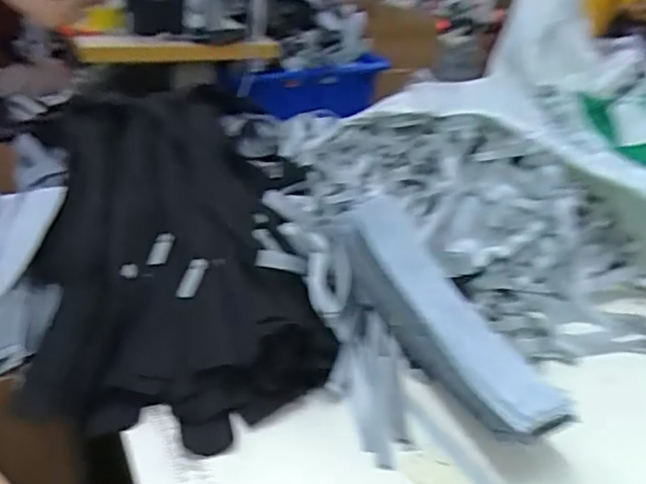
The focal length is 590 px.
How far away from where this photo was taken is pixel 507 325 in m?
0.535

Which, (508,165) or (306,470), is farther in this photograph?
(508,165)

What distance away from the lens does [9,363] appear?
41.8 cm

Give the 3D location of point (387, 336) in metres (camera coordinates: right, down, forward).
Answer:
(0.056, 0.082, 0.515)

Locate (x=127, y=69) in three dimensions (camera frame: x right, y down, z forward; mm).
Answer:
(-550, -486, 1647)

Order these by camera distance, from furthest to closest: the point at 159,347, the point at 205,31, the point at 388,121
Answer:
the point at 205,31, the point at 388,121, the point at 159,347

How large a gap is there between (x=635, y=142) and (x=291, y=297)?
0.615 metres

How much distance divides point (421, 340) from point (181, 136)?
1.149ft

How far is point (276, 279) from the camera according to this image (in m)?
0.479

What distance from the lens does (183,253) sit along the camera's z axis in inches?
20.47

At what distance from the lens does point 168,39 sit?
4.969 feet

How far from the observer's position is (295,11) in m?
2.041

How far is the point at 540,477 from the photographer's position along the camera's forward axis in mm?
414

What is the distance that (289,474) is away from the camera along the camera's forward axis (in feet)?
1.280

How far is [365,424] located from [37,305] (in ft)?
0.928

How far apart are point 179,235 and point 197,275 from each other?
5.6 cm

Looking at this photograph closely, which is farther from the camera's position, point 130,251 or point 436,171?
point 436,171

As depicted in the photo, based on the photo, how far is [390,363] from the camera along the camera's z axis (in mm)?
493

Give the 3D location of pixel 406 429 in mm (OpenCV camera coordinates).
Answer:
(60, 136, 434)

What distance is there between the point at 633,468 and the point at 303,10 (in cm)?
186.2

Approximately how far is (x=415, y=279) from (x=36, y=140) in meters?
0.510

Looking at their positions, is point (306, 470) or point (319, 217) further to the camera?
point (319, 217)

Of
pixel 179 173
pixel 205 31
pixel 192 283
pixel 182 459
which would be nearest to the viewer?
pixel 182 459
